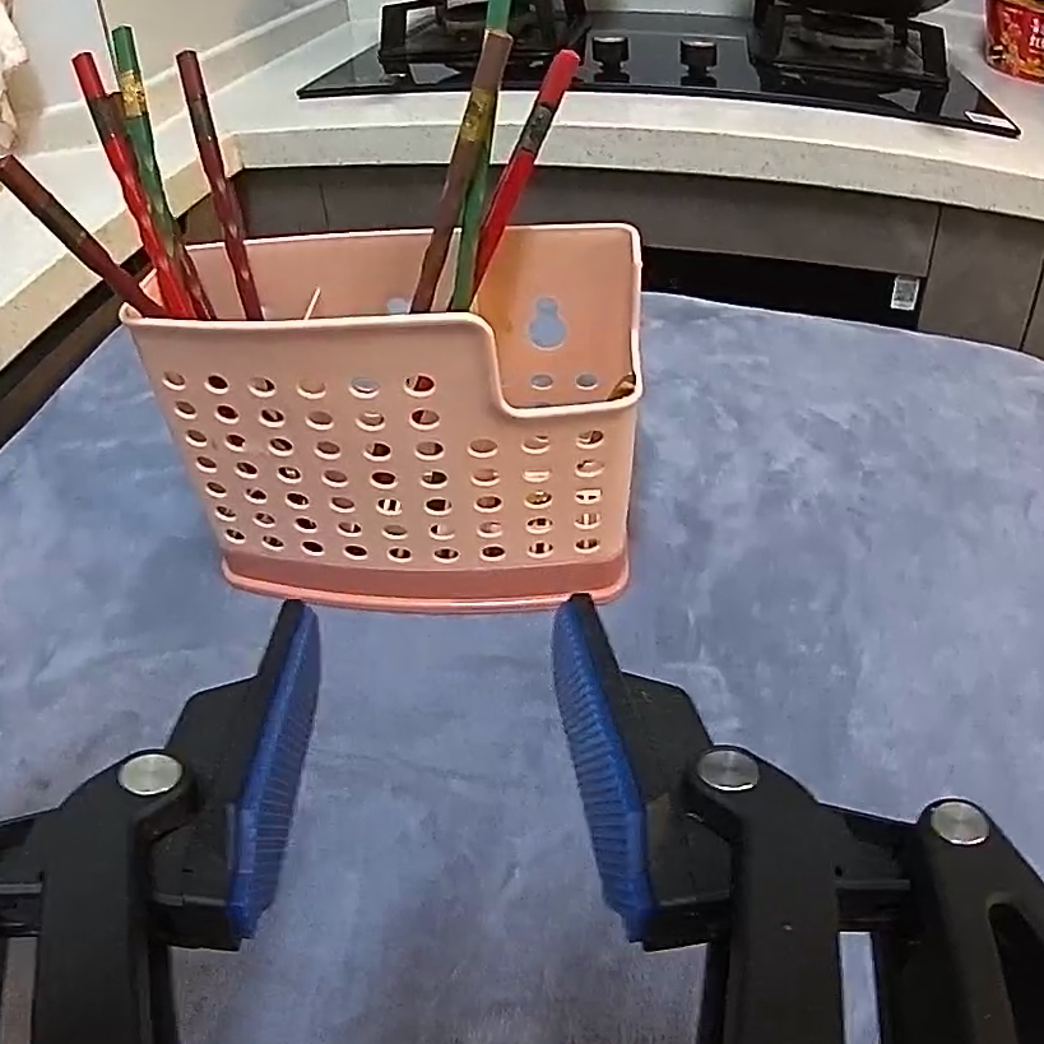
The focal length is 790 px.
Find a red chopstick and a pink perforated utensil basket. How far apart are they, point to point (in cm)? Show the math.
Red chopstick: at (561, 69), depth ≈ 25.2 cm
Pink perforated utensil basket: at (370, 454), depth ≈ 28.8 cm
Offset across the image ≈ 15.0 cm
Depth offset = 28.8 - 25.2 = 3.6 cm
Distance = √(offset across the image² + depth offset²) = √(15.0² + 3.6²) = 15.4 cm
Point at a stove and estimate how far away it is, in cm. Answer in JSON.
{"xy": [802, 58], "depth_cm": 74.6}
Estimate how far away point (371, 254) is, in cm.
30.5
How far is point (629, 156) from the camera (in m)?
0.639
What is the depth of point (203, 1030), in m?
0.201
